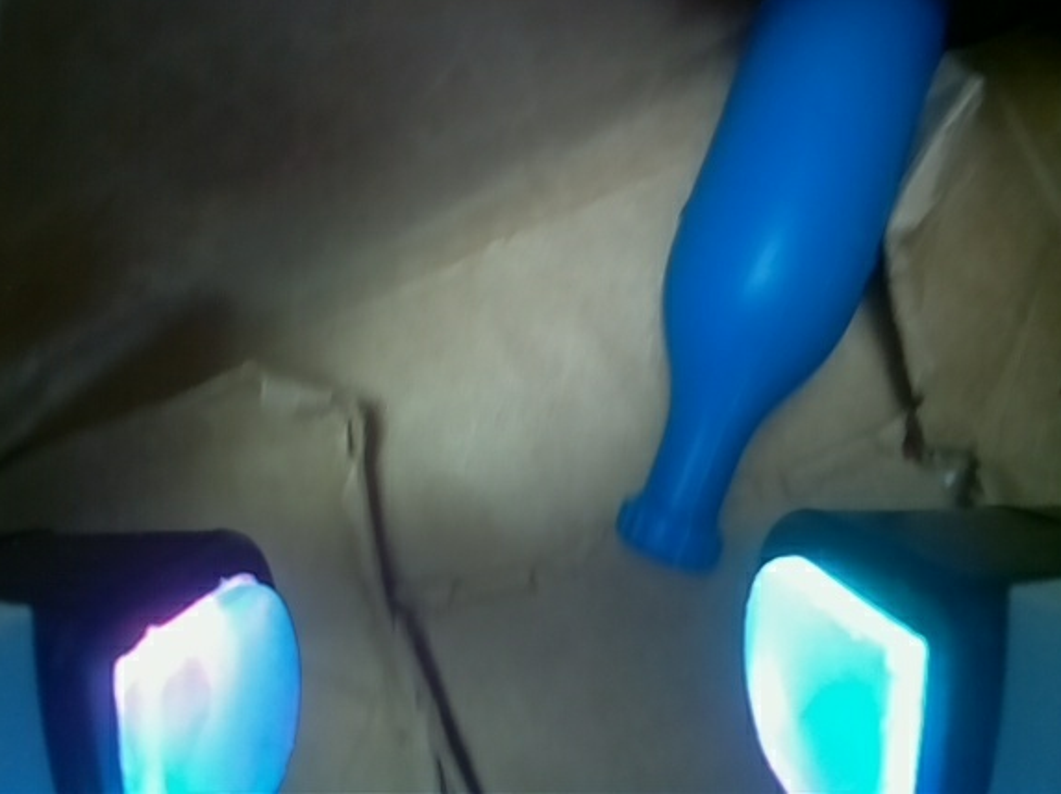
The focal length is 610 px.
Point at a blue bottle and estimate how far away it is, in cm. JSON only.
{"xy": [802, 223], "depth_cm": 9.4}
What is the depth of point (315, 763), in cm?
11.7
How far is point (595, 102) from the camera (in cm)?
12.1
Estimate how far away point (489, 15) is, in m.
0.107
